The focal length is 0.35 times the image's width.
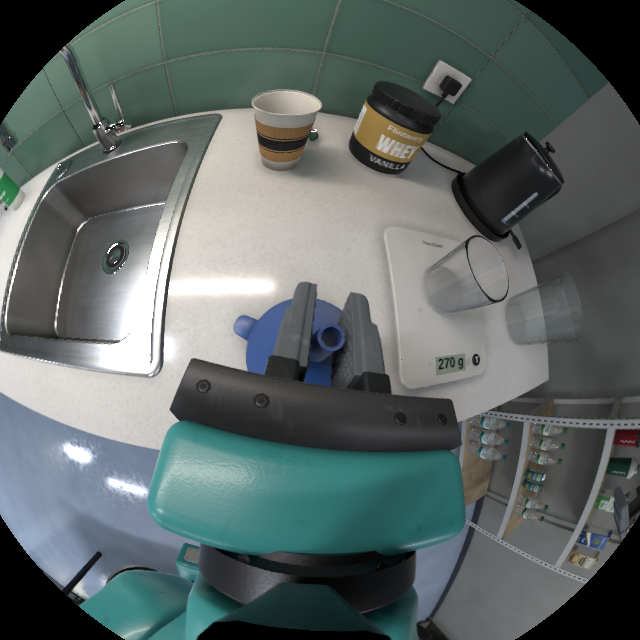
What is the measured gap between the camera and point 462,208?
0.355 meters

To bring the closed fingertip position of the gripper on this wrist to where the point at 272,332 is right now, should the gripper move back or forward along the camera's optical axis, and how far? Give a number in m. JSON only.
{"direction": "forward", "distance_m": 0.050}

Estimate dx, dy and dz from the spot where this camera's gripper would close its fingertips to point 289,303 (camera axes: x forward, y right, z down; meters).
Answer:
(0.081, -0.032, -0.011)

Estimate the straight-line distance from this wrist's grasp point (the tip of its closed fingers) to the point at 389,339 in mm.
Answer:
167

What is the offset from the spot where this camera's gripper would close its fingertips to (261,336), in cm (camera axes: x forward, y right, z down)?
(5.9, -5.4, 1.8)

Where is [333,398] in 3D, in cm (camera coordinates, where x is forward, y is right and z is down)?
(6.5, 0.4, 2.4)

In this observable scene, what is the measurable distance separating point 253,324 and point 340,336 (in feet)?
0.446

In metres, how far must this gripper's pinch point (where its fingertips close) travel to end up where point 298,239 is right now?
0.176

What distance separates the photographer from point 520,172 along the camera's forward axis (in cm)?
21.7

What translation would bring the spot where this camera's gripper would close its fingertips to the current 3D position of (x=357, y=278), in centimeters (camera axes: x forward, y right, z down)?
(14.8, 4.4, -4.8)

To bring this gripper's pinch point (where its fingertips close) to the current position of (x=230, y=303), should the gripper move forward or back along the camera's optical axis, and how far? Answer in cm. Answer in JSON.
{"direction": "forward", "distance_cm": 11.1}

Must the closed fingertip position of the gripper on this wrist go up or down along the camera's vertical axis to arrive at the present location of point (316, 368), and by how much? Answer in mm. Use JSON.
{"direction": "down", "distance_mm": 37}

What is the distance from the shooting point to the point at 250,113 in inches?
12.25

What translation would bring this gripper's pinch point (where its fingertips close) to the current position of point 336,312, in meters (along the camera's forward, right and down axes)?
(0.081, 0.012, -0.003)

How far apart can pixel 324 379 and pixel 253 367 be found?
0.069m

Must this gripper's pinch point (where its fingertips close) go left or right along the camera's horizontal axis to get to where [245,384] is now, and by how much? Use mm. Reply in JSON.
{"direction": "left", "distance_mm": 25}

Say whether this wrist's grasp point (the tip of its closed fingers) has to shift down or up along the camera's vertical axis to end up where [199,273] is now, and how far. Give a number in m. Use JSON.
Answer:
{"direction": "up", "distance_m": 0.052}

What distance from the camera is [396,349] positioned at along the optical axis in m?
0.273

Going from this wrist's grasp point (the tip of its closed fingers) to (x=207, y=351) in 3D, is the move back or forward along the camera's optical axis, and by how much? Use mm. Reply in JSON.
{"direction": "forward", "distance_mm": 96}

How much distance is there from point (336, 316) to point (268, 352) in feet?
0.225
